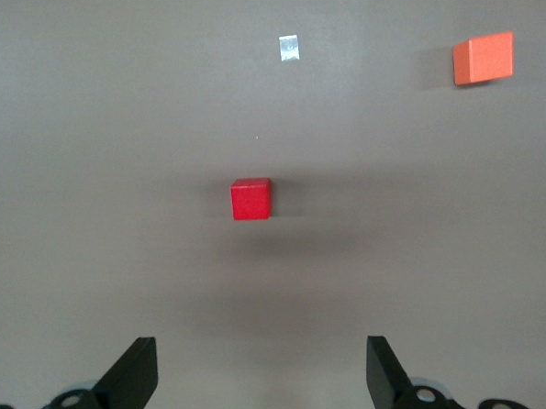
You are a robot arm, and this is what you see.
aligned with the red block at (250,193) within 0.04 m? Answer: no
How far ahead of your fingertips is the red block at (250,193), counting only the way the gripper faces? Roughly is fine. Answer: 31 cm
